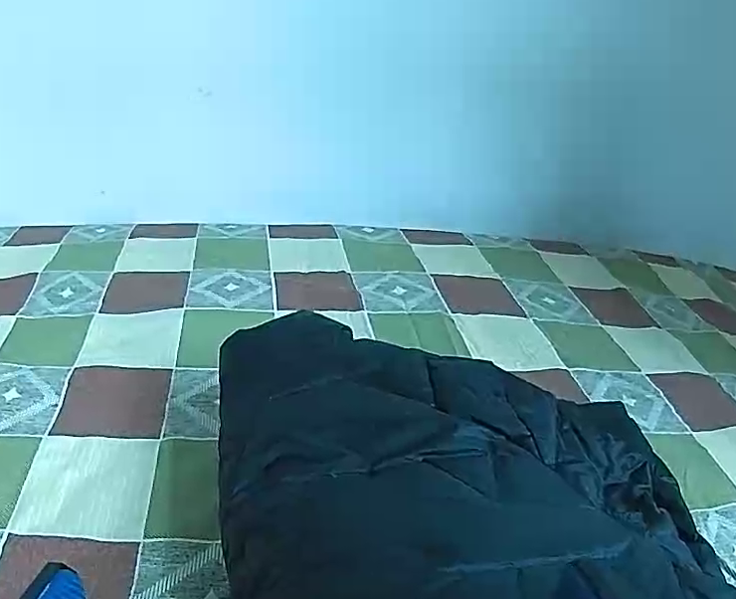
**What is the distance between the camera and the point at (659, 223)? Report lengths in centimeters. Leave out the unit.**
100.0

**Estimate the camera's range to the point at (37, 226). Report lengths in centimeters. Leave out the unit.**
86.7

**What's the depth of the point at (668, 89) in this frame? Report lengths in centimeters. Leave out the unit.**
91.6

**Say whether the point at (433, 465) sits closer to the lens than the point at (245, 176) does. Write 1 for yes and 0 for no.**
1

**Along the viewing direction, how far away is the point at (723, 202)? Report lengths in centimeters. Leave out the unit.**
99.8

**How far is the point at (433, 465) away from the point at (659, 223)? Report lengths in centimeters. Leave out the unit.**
87.5

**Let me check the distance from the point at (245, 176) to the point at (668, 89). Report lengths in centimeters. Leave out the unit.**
71.7

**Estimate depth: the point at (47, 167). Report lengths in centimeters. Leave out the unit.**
85.1

